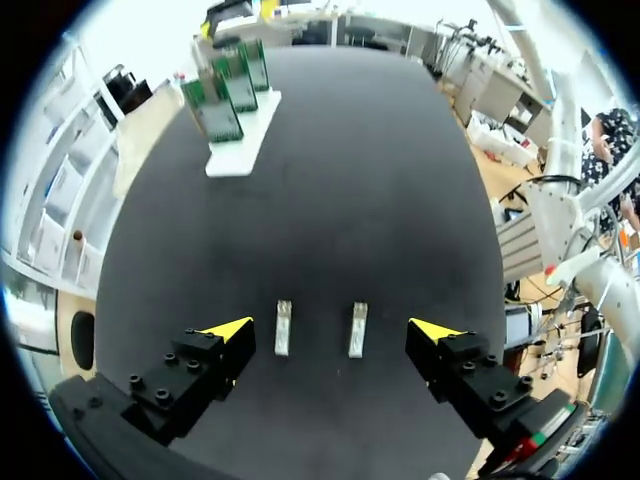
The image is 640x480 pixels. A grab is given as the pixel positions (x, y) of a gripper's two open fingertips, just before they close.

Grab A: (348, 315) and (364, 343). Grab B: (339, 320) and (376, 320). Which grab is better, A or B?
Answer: B

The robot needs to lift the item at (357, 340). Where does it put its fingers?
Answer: [[340, 328], [373, 330]]

